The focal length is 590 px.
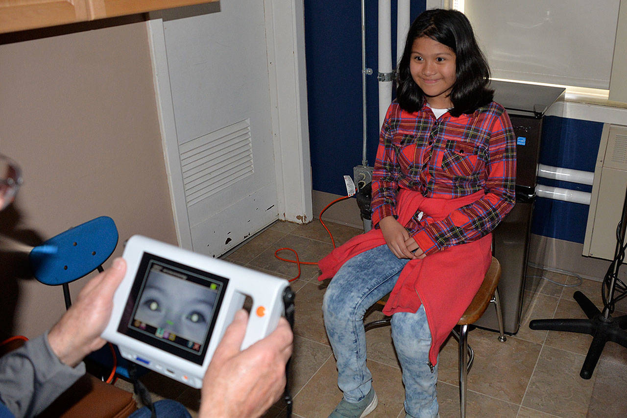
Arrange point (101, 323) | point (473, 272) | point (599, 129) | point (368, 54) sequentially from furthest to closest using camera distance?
1. point (368, 54)
2. point (599, 129)
3. point (473, 272)
4. point (101, 323)

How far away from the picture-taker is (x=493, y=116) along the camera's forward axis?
1846mm

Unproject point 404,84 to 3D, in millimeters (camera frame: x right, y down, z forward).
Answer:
(305, -417, 1974)

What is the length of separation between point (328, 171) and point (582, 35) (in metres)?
1.44

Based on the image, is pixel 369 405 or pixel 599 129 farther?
pixel 599 129

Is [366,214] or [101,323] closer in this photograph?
[101,323]

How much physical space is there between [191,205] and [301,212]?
2.43 feet

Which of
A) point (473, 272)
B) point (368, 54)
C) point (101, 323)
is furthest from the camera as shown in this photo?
point (368, 54)

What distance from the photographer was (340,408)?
1.95m

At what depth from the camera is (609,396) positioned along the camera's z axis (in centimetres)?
205

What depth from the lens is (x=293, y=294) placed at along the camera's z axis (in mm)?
1036

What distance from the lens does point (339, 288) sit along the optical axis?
183 centimetres

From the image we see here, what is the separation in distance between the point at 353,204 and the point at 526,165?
4.25 feet

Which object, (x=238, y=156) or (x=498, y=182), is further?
(x=238, y=156)

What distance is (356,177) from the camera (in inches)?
116

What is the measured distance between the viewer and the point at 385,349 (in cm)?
233

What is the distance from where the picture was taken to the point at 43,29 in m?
2.00

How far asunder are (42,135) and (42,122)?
44 millimetres

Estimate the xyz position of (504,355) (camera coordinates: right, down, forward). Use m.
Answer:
(0.74, 0.56, 2.27)

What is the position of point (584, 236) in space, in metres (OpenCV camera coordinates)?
(1.21, 0.12, 2.62)

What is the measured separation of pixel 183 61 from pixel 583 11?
1661mm

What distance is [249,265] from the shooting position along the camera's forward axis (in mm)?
2949

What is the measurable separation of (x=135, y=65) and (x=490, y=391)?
1.84 m
